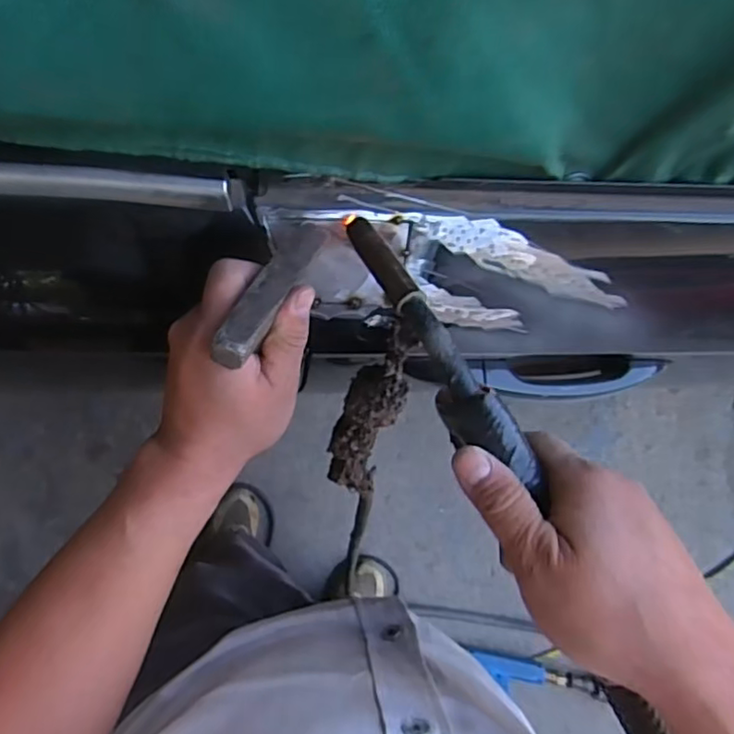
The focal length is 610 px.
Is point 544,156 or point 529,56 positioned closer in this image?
point 529,56

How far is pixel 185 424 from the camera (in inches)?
13.54

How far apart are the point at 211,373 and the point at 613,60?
0.871 ft

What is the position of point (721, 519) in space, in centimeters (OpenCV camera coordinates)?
(74.1, 31.7, 150.4)

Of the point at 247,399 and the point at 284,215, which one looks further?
the point at 284,215

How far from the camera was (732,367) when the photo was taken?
150.5cm

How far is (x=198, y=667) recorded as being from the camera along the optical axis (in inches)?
15.98

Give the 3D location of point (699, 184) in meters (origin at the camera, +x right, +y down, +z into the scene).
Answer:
(0.210, -0.121, 0.433)

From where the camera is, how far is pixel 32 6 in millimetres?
204

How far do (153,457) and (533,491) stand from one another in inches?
8.06

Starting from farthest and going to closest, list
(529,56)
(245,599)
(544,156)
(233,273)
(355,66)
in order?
(245,599) → (544,156) → (233,273) → (529,56) → (355,66)

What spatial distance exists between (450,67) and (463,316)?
0.694 ft

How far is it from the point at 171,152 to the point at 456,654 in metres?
0.361

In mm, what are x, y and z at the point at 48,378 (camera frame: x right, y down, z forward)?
(-650, 23, 1157)

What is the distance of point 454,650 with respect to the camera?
0.428 metres

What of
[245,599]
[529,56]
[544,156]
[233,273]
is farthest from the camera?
[245,599]

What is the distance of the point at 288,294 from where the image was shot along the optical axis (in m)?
0.329

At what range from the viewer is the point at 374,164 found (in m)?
0.369

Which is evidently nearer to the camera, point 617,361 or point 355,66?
point 355,66

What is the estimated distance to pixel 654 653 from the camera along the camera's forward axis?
0.922ft

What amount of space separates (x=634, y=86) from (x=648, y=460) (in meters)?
1.268

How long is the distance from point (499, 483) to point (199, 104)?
22.1 centimetres

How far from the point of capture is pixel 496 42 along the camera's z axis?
270mm
